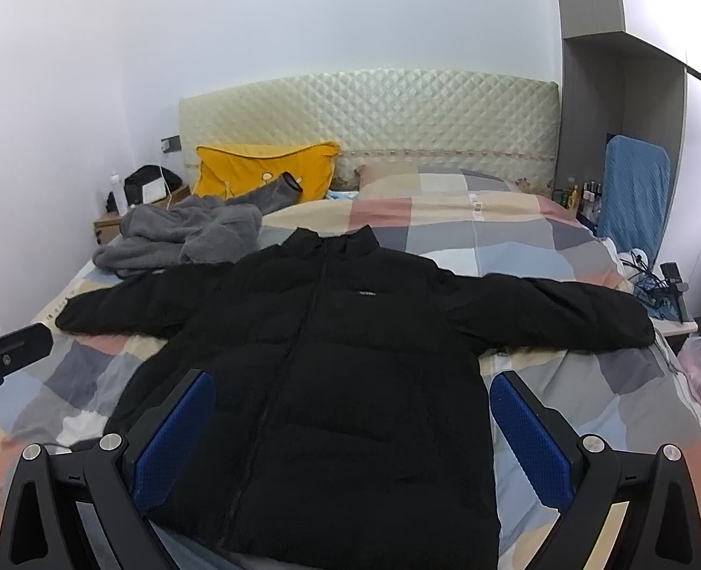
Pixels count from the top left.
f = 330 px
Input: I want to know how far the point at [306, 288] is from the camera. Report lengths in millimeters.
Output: Looks like 655 millimeters.
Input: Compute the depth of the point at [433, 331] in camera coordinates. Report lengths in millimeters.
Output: Roughly 529 millimeters from the viewpoint.
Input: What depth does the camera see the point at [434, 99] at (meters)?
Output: Around 1.148 meters.
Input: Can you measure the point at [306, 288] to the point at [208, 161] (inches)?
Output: Around 38.4 inches.
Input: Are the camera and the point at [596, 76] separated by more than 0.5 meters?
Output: yep
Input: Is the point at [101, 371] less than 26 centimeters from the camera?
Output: nope
